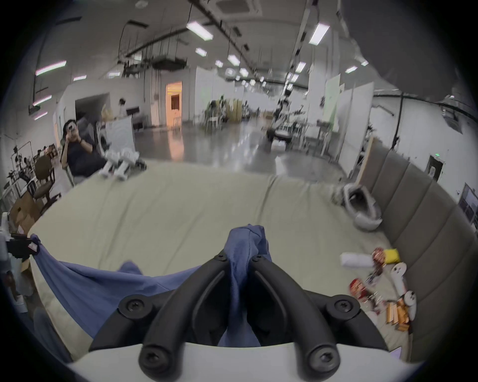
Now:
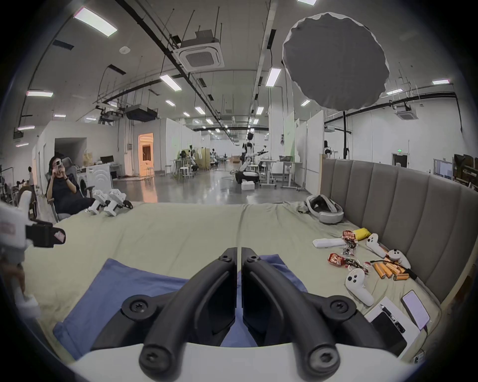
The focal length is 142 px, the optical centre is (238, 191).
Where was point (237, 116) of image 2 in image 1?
[275, 70]
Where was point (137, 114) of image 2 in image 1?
[164, 64]
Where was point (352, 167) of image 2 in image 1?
[407, 171]
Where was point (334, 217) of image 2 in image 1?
[371, 225]
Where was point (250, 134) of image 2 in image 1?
[287, 91]
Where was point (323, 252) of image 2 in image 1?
[348, 271]
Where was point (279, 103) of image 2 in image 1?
[323, 63]
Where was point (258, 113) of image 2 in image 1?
[298, 69]
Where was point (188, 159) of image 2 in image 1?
[218, 110]
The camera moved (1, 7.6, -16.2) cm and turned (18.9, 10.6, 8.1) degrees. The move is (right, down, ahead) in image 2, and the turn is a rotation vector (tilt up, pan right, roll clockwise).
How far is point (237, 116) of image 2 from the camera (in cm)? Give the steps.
In image 1: (275, 70)
Lens distortion: too large to triangulate
Depth by eye ≈ 725.3 cm
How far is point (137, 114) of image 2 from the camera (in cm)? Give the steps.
In image 1: (164, 64)
Lens distortion: too large to triangulate
Depth by eye ≈ 494.0 cm
